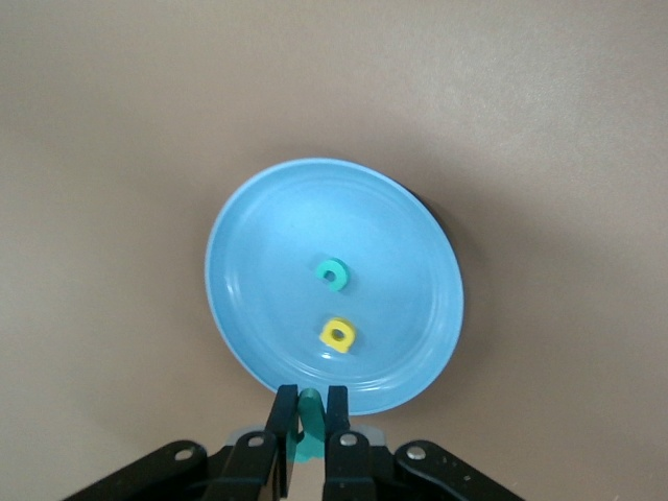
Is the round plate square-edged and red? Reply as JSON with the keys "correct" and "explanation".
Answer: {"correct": false, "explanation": "The plate is blue and has a round edge."}
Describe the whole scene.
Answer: A round blue plate sits on a plain beige surface, with a small teal piece and a small yellow piece on it. At the bottom of the view, a black gripper holds another teal piece between its fingers.
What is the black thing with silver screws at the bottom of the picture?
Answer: A robot gripper
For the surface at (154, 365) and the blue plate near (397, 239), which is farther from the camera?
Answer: surface at (154, 365)
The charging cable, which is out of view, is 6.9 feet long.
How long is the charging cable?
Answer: The charging cable is 6.9 feet long.
